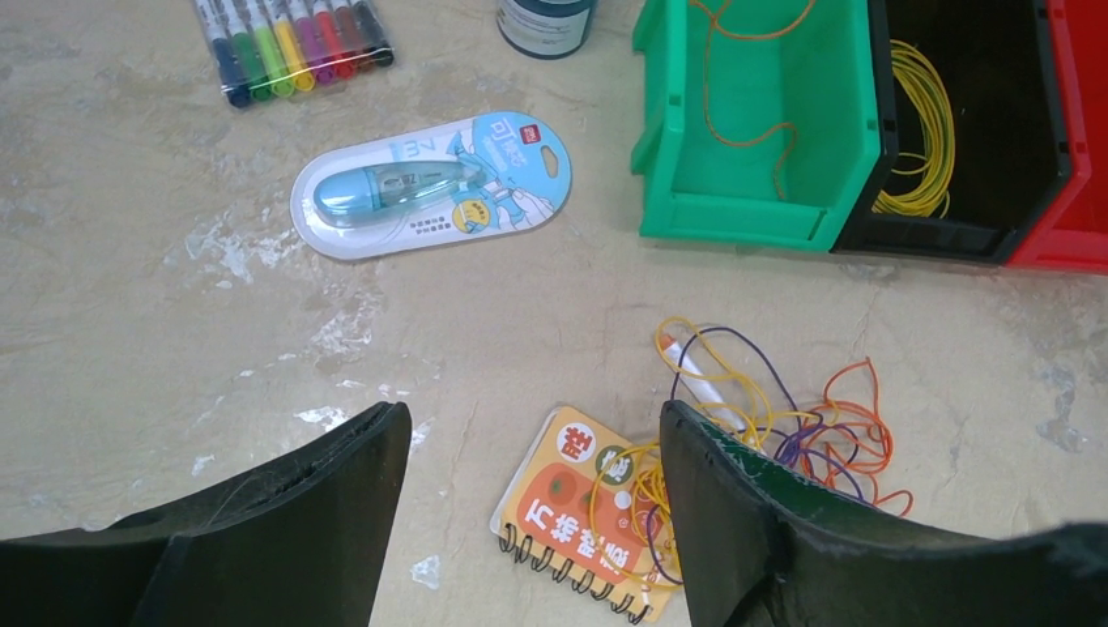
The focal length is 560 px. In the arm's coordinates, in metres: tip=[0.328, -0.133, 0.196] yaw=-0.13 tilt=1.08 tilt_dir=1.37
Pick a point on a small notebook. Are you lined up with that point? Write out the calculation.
Small notebook: pixel (550, 498)
Spot straight below the gripper: (504, 437)
Gap right in the image ~ 0.025 m
Gap up in the image ~ -0.032 m
Image right, in the arm's axes = (cos(yaw), sin(yaw)) = (cos(-0.13), sin(-0.13)) = (0.992, -0.130)
Image up, in the arm's axes = (-sin(yaw), cos(yaw)) = (0.130, 0.992)
Move = gap right * image right + gap up * image up = 0.025 * (0.992, -0.130) + (-0.032) * (0.130, 0.992) = (0.021, -0.035) m
Goal = tip + move = (0.328, -0.133) + (0.021, -0.035) = (0.349, -0.168) m
Distance to move = sqrt(0.021**2 + (-0.035)**2) = 0.041 m
Lined up (within 0.02 m)? 0.041 >= 0.02, so no
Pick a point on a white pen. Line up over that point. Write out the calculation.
White pen: pixel (714, 400)
Spot straight below the gripper: (504, 437)
Gap right in the image ~ 0.125 m
Gap up in the image ~ 0.023 m
Image right, in the arm's axes = (cos(yaw), sin(yaw)) = (cos(-0.13), sin(-0.13)) = (0.992, -0.130)
Image up, in the arm's axes = (-sin(yaw), cos(yaw)) = (0.130, 0.992)
Move = gap right * image right + gap up * image up = 0.125 * (0.992, -0.130) + 0.023 * (0.130, 0.992) = (0.127, 0.007) m
Goal = tip + move = (0.328, -0.133) + (0.127, 0.007) = (0.455, -0.126) m
Distance to move = sqrt(0.127**2 + 0.007**2) = 0.127 m
Lined up before moving (within 0.02 m)? 0.127 >= 0.02, so no
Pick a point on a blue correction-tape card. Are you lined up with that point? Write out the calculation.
Blue correction-tape card: pixel (433, 183)
Spot straight below the gripper: (504, 437)
Gap right in the image ~ -0.047 m
Gap up in the image ~ 0.144 m
Image right, in the arm's axes = (cos(yaw), sin(yaw)) = (cos(-0.13), sin(-0.13)) = (0.992, -0.130)
Image up, in the arm's axes = (-sin(yaw), cos(yaw)) = (0.130, 0.992)
Move = gap right * image right + gap up * image up = -0.047 * (0.992, -0.130) + 0.144 * (0.130, 0.992) = (-0.028, 0.149) m
Goal = tip + move = (0.328, -0.133) + (-0.028, 0.149) = (0.300, 0.016) m
Distance to move = sqrt((-0.028)**2 + 0.149**2) = 0.152 m
Lined up (within 0.02 m)? 0.152 >= 0.02, so no
